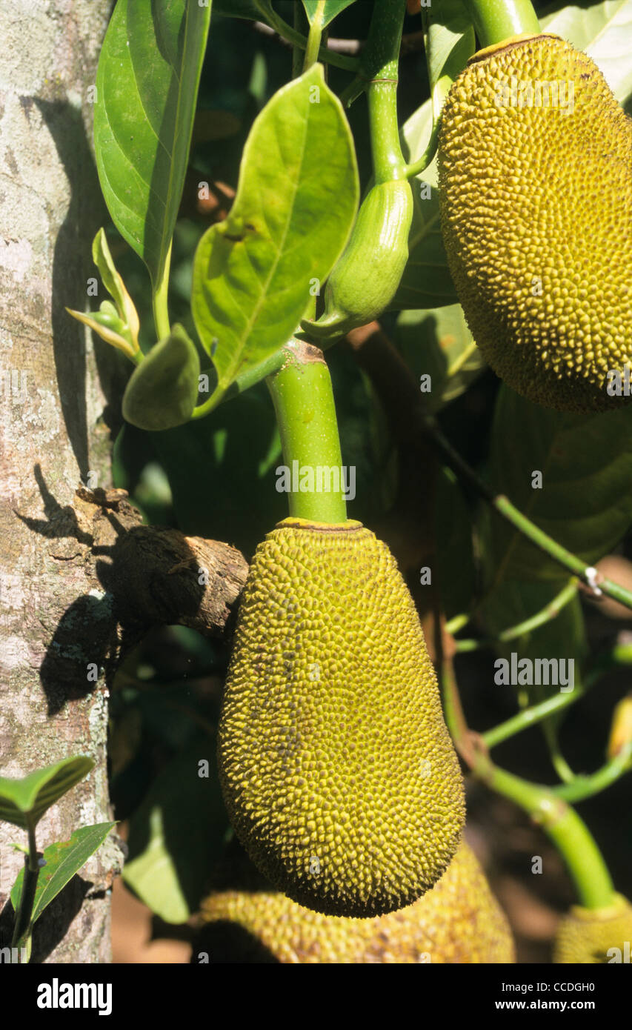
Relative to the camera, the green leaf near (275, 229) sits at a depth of 68 centimetres.
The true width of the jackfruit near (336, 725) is 14 centimetres.
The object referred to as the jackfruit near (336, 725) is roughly 24 centimetres long.
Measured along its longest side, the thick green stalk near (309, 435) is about 12 centimetres.
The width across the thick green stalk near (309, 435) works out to 4 centimetres.
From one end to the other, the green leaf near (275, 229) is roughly 20 centimetres.
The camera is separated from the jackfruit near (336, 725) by 73 centimetres.
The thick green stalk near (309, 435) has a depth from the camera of 80 centimetres.
